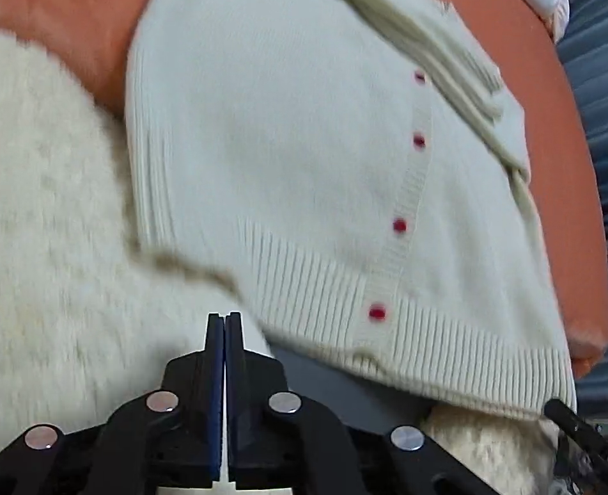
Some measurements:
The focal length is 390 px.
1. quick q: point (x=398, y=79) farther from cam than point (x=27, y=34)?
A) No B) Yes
B
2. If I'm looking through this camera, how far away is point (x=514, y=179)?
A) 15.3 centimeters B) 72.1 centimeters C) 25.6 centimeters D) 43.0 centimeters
D
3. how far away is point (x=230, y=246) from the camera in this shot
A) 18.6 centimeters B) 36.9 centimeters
A
